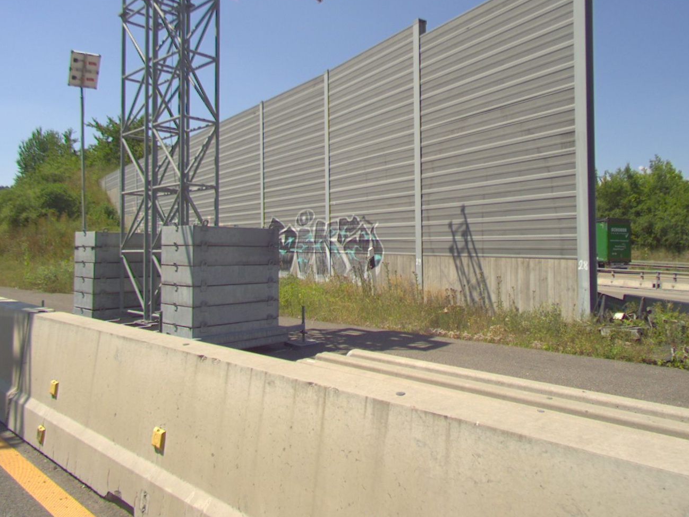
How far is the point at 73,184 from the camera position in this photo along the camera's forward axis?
37.0 m

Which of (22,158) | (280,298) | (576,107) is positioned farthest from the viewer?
(22,158)

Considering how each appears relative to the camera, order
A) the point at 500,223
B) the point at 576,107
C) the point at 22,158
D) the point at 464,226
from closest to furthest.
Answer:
the point at 576,107
the point at 500,223
the point at 464,226
the point at 22,158

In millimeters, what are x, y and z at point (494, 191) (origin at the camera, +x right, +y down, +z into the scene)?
(2724, -1176, 9505)

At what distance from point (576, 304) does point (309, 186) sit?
9.16 meters

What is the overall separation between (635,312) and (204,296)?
6.28 m

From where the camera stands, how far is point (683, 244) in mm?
44104

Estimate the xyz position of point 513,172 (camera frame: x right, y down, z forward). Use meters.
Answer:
(2.96, -1.46, 9.14)

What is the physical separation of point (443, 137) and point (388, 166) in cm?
188

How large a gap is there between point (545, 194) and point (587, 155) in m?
0.90

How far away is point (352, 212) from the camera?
13.7 meters

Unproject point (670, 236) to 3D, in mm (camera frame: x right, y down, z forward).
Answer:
(27601, -1771, 44183)

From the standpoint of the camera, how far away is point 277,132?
56.2ft

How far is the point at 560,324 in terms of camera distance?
23.2 ft

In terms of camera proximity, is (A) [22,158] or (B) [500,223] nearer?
(B) [500,223]

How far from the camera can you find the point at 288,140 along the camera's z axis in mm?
16450

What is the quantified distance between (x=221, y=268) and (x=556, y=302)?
210 inches

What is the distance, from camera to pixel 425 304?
36.6ft

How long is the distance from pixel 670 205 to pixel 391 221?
44.2 metres

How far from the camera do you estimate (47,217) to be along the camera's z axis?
106 feet

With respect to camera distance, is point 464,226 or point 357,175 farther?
point 357,175

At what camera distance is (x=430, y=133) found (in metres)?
11.0

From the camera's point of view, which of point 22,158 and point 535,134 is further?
point 22,158
